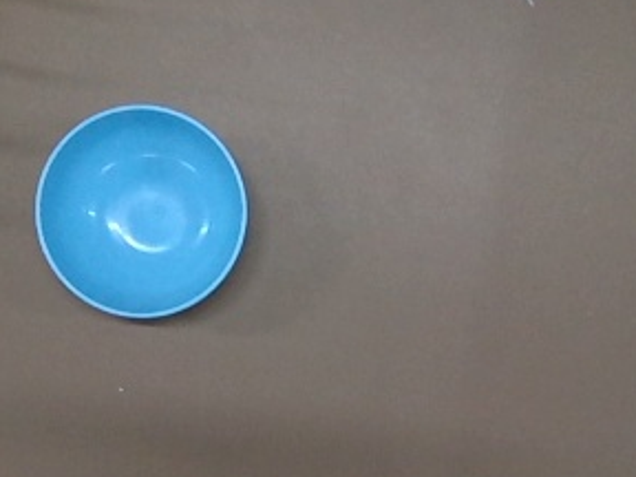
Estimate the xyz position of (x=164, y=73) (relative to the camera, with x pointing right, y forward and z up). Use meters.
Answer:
(-0.105, 0.590, 0.112)

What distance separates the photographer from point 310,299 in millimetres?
590

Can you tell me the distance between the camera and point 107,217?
1.873 feet

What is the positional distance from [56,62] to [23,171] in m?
0.078

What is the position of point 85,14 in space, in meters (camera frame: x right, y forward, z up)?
(-0.160, 0.590, 0.153)

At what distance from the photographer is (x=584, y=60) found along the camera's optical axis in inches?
23.48

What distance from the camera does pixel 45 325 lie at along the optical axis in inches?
23.07

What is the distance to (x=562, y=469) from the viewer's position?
23.32 inches

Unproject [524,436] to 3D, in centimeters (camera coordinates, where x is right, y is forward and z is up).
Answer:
(14.3, 59.2, -13.8)

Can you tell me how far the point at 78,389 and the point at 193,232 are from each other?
0.138 m

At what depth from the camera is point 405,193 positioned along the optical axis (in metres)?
0.593

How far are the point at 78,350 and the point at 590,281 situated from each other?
0.358m

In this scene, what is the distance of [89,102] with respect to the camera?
0.589 metres

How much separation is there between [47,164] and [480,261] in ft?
0.965

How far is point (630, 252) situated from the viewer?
596mm

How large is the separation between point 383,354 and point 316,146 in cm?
15.0

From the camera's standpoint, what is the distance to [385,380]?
591 mm

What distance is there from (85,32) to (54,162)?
10.6 cm
